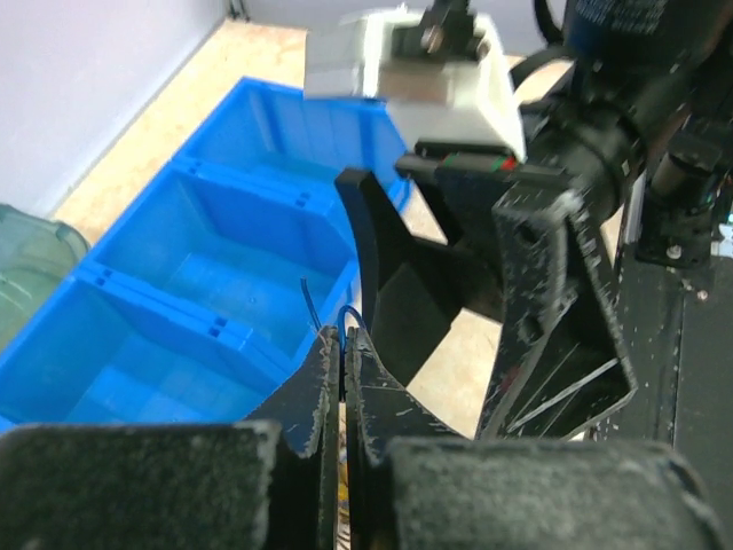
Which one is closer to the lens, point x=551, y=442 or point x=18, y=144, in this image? point x=551, y=442
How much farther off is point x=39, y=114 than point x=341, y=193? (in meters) ~0.420m
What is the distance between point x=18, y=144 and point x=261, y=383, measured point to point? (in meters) ~0.484m
